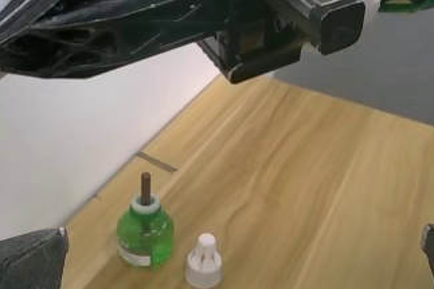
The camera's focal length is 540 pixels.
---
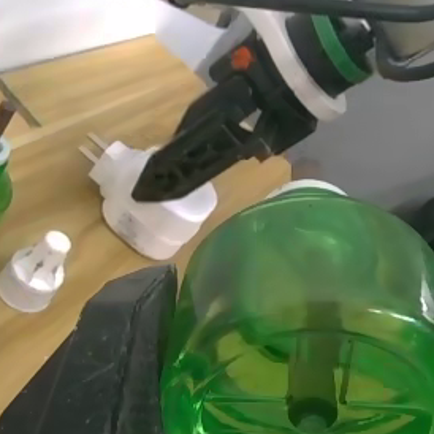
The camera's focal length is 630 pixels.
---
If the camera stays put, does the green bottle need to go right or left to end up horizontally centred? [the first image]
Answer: Right
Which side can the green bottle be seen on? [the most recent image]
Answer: Right
